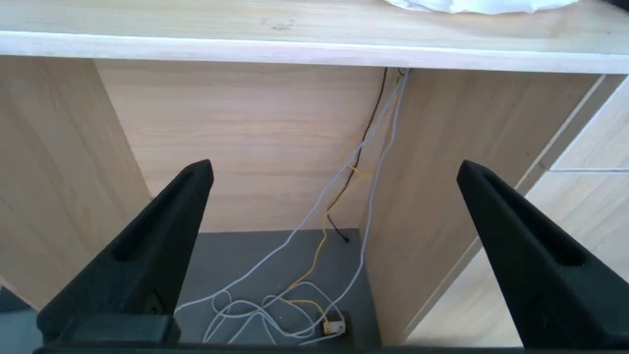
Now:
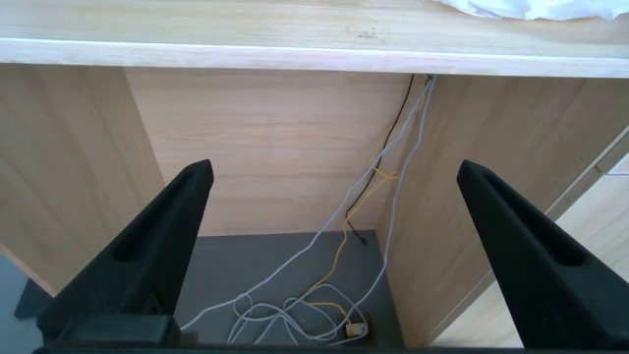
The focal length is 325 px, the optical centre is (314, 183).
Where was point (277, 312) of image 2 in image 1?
[255, 309]
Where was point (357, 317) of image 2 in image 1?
[335, 314]
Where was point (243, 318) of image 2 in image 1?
[221, 314]
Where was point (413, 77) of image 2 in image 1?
[386, 73]
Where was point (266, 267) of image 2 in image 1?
[246, 265]
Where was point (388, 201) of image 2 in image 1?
[368, 199]
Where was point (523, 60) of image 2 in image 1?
[438, 51]
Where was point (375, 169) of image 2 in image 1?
[352, 167]
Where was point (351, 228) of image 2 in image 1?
[333, 226]
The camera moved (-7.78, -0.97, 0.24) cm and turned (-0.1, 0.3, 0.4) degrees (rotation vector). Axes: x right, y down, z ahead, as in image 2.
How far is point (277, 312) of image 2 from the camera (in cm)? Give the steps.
Same point in image 1: (255, 309)
Lens distortion: small
Without the rotation = (255, 309) rotated by (0.1, -0.3, -0.4) degrees = (254, 309)
Disparity in x = 254 − 277 = -23 px
Pixels from centre = 254 − 314 = -60 px
Depth = (focal length × move right − pixels from centre × move ahead) ÷ disparity = (325 × (-7.78) − (-60) × 0.24) ÷ (-23) = (-2528.5 − (-14.4)) ÷ (-23) = -2514.1 ÷ (-23) = 109.3 cm
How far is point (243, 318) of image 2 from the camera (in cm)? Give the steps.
Same point in image 1: (221, 314)
Lens distortion: small
Without the rotation = (221, 314) rotated by (0.1, -0.3, -0.4) degrees = (220, 314)
Disparity in x = 220 − 243 = -23 px
Pixels from centre = 220 − 314 = -94 px
Depth = (focal length × move right − pixels from centre × move ahead) ÷ disparity = (325 × (-7.78) − (-94) × 0.24) ÷ (-23) = (-2528.5 − (-22.56)) ÷ (-23) = -2505.94 ÷ (-23) = 109.0 cm
